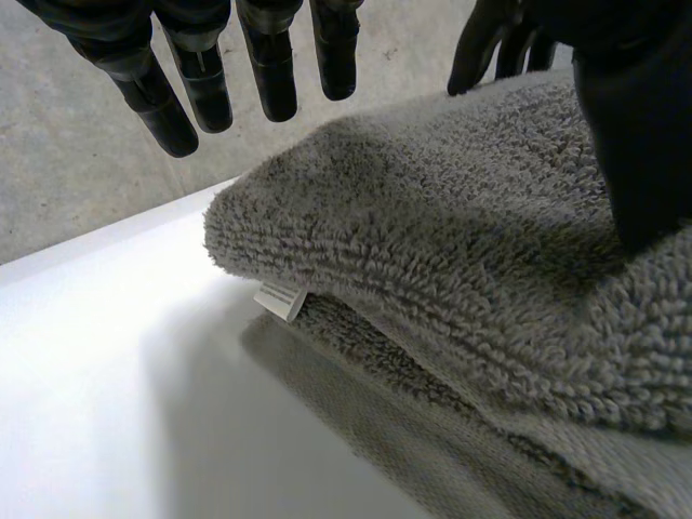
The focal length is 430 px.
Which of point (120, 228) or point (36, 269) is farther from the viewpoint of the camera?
point (120, 228)

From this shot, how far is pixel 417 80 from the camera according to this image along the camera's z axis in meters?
0.78

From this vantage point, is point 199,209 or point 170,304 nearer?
point 170,304

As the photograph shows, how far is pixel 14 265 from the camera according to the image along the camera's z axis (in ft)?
1.60

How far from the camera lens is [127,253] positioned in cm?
40.1

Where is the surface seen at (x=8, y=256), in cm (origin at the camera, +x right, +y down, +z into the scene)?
(-41.0, -0.8, 50.9)

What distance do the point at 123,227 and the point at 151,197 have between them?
0.08 meters

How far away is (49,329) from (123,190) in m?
0.32

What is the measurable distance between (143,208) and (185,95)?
16.4 cm

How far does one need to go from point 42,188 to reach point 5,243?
79 millimetres

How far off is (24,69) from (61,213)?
6.56 inches

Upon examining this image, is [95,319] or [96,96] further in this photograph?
[96,96]

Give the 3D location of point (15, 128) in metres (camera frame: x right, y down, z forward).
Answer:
(-0.386, -0.157, 0.489)

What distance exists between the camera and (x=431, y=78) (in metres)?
0.79

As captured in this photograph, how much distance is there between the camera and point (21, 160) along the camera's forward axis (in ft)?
1.63

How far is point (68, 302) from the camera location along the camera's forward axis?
1.075 ft

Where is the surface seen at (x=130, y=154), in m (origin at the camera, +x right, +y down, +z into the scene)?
(-0.286, -0.144, 0.557)

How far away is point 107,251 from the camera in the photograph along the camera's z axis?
428 millimetres

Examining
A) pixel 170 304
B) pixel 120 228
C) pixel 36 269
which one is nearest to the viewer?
pixel 170 304

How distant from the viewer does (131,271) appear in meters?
0.35

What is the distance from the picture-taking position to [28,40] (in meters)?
0.48

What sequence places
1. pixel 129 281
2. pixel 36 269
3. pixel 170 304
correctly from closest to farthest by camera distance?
pixel 170 304, pixel 129 281, pixel 36 269

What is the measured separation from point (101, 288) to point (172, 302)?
0.10 meters
